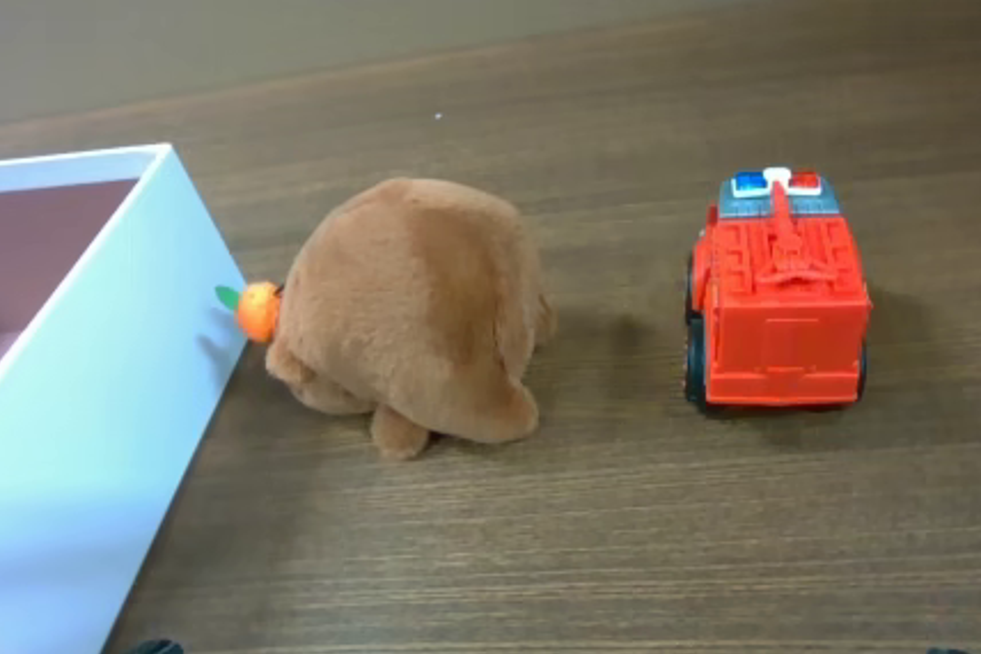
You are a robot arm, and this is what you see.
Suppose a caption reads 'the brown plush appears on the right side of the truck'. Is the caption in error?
Yes.
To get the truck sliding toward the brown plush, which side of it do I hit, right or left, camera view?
Right.
